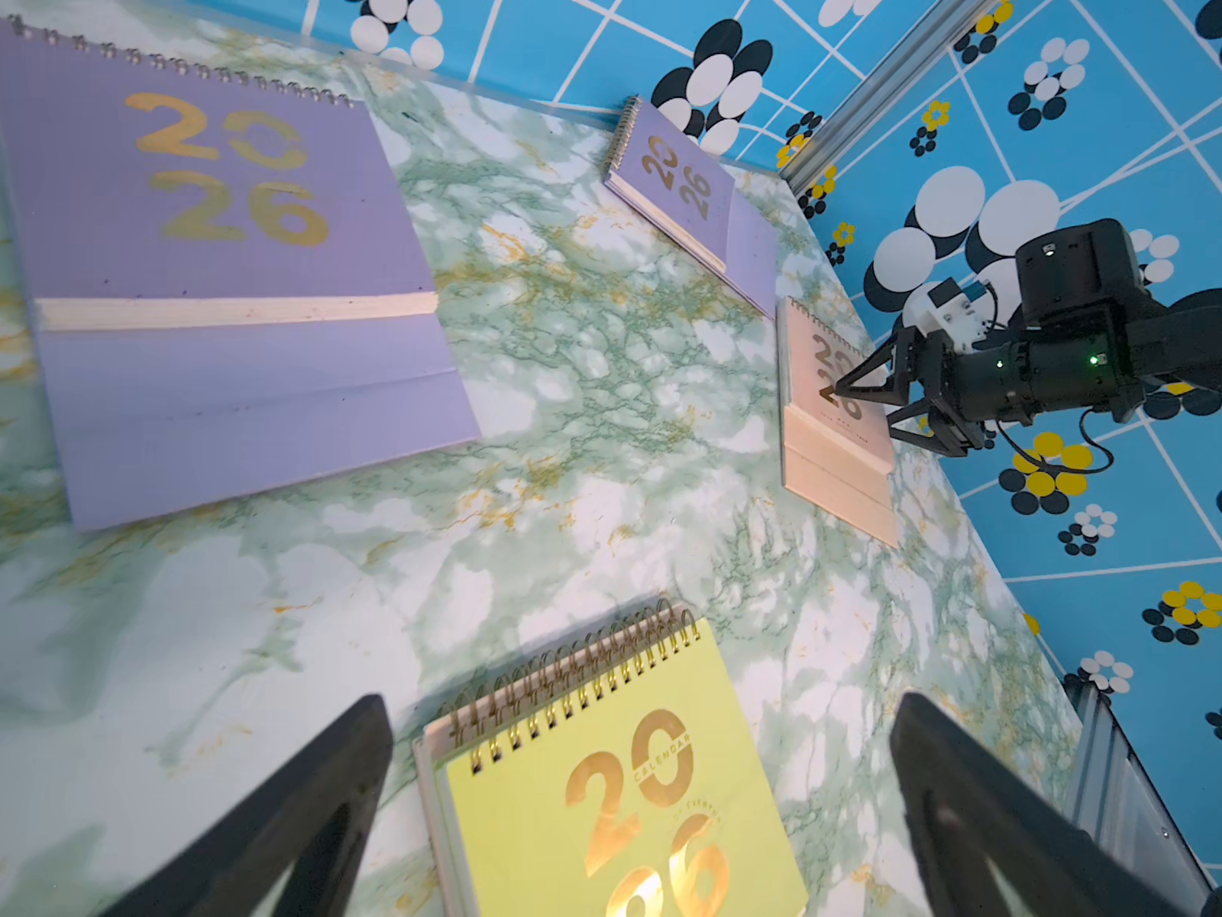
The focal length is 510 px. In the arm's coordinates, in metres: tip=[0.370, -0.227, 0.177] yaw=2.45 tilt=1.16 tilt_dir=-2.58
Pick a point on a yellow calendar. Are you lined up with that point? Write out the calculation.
Yellow calendar: pixel (599, 800)
Where the gripper would land if it went straight down: (400, 763)
Gap right in the image ≈ 0.078 m
Gap up in the image ≈ -0.012 m
Image right, in the arm's axes = (cos(yaw), sin(yaw)) = (cos(2.45), sin(2.45)) = (-0.770, 0.638)
Image up, in the arm's axes = (-sin(yaw), cos(yaw)) = (-0.638, -0.770)
Move = gap right × image right + gap up × image up = 0.078 × (-0.770, 0.638) + (-0.012) × (-0.638, -0.770) = (-0.052, 0.059) m
Goal = tip + move = (0.370, -0.227) + (-0.052, 0.059) = (0.318, -0.168) m
Distance to move = √((-0.052)² + 0.059²) = 0.079 m
Lined up (within 0.02 m)? 0.079 ≥ 0.02, so no
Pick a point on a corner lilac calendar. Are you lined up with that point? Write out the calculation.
Corner lilac calendar: pixel (207, 196)
Where the gripper would land if it went straight down: (400, 763)
Gap right in the image ≈ -0.141 m
Gap up in the image ≈ 0.204 m
Image right, in the arm's axes = (cos(yaw), sin(yaw)) = (cos(2.45), sin(2.45)) = (-0.770, 0.638)
Image up, in the arm's axes = (-sin(yaw), cos(yaw)) = (-0.638, -0.770)
Move = gap right × image right + gap up × image up = -0.141 × (-0.770, 0.638) + 0.204 × (-0.638, -0.770) = (-0.022, -0.247) m
Goal = tip + move = (0.370, -0.227) + (-0.022, -0.247) = (0.348, -0.474) m
Distance to move = √((-0.022)² + (-0.247)²) = 0.248 m
Lined up (within 0.02 m)? 0.248 ≥ 0.02, so no
